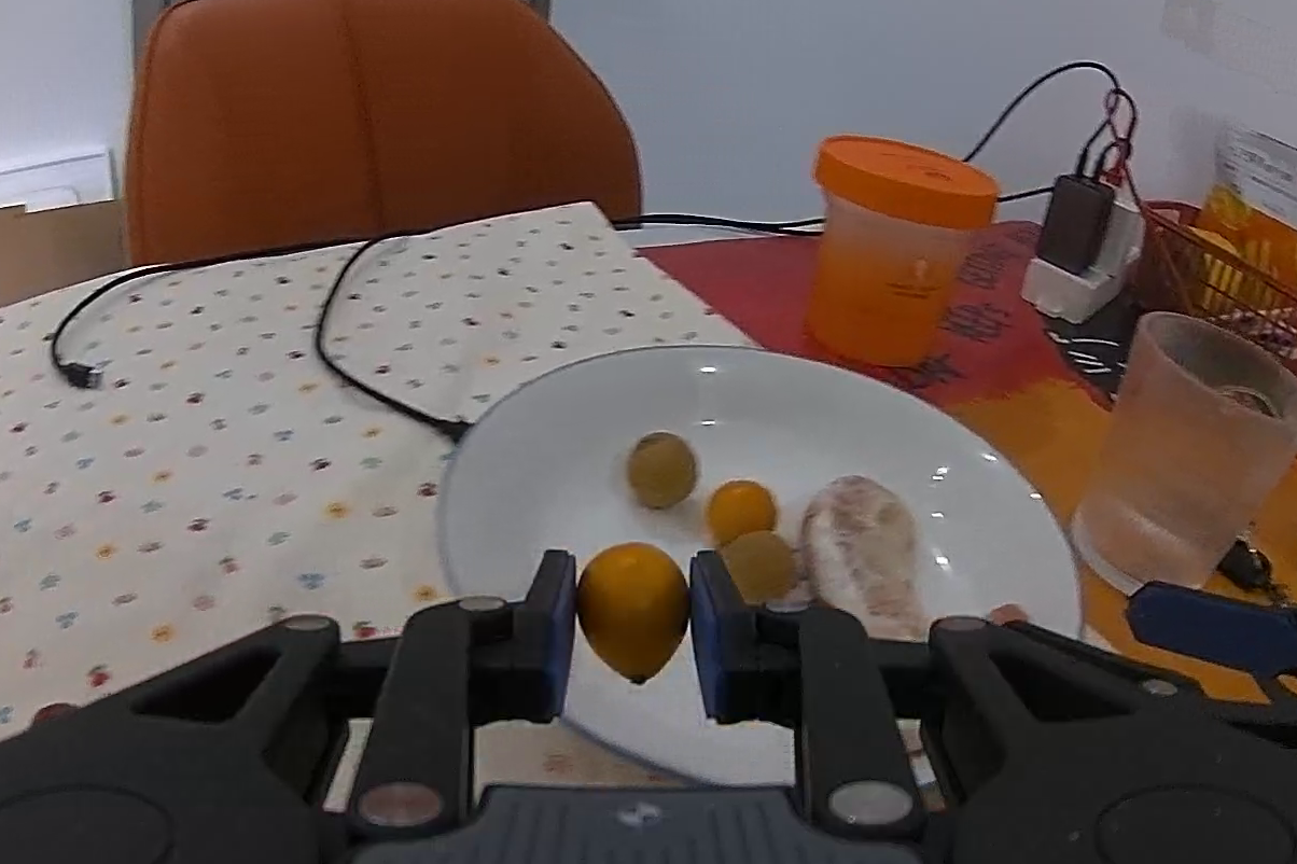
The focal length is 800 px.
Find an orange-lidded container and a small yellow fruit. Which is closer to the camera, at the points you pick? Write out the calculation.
Orange-lidded container: at (905, 207), depth ≈ 37.4 cm
Small yellow fruit: at (630, 601), depth ≈ 13.3 cm
Depths: 13.3 < 37.4
Answer: small yellow fruit
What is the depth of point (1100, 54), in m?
0.667
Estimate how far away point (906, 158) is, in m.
0.415
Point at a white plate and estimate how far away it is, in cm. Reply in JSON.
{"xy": [534, 479], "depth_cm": 27.1}
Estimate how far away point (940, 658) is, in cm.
9.0
